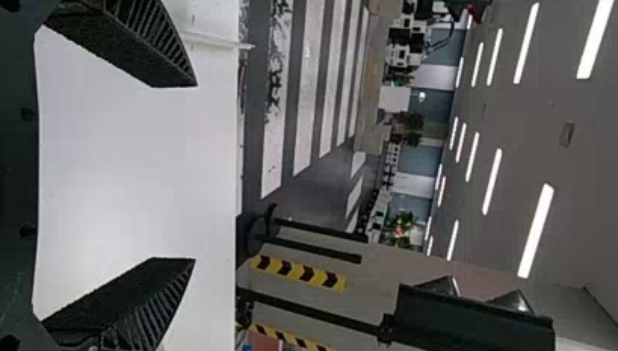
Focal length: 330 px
[request] At what distance from the camera does the spot at pixel (608, 179) appear? (in m) No need to be exact. Number only.
[reply] 2.6
[request] distance camera the spot at pixel (88, 195)
(in m) No need to be exact. Number only.
[reply] 0.4
[request] Depth to the spot at pixel (516, 191), please. (in m) No need to be exact. Number only.
[reply] 4.7
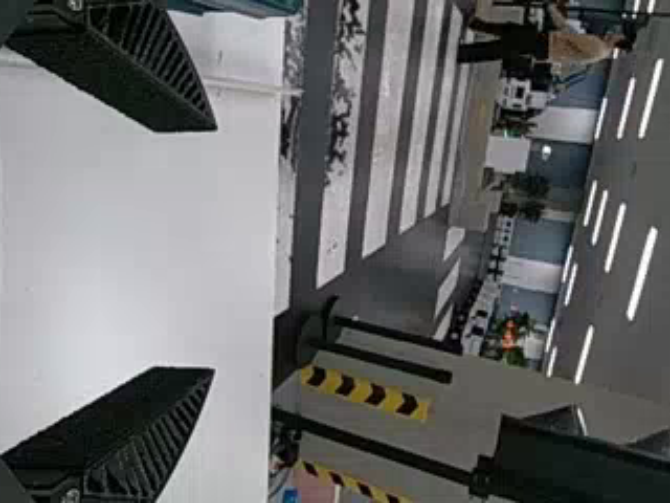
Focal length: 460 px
[request] At what distance from the camera does the spot at pixel (275, 426) appear? (in m) No need to be exact. Number only.
[reply] 2.6
[request] distance camera the spot at pixel (576, 353)
(in m) No need to be exact. Number only.
[reply] 8.8
[request] Depth to the spot at pixel (344, 195), please. (in m) No need to be exact. Number only.
[reply] 2.9
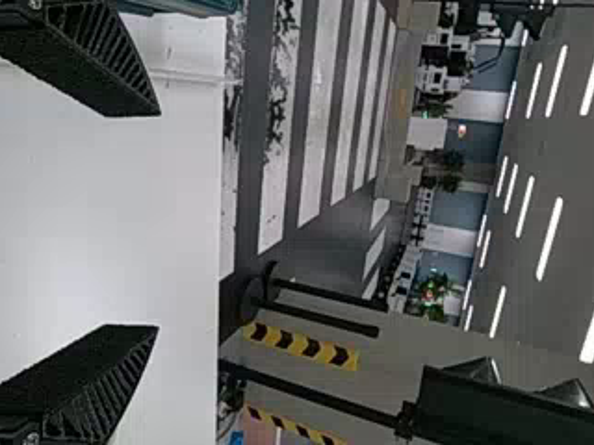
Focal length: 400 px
[request] At what distance from the camera does the spot at pixel (418, 195) appear? (in m) No need to be exact. Number only.
[reply] 14.8
[request] distance camera the spot at pixel (548, 32)
(in m) No need to be exact. Number only.
[reply] 8.8
[request] Depth to the spot at pixel (528, 305), please. (in m) No need to be exact. Number only.
[reply] 6.2
